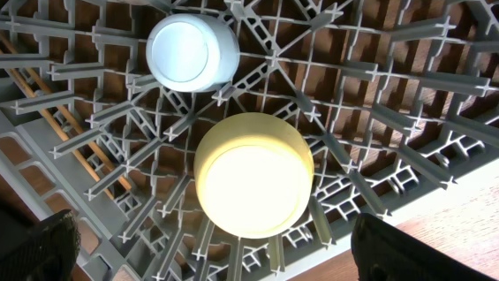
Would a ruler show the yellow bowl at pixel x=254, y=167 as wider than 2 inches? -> yes
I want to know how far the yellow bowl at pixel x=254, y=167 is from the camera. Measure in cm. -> It's about 24.0 centimetres away.
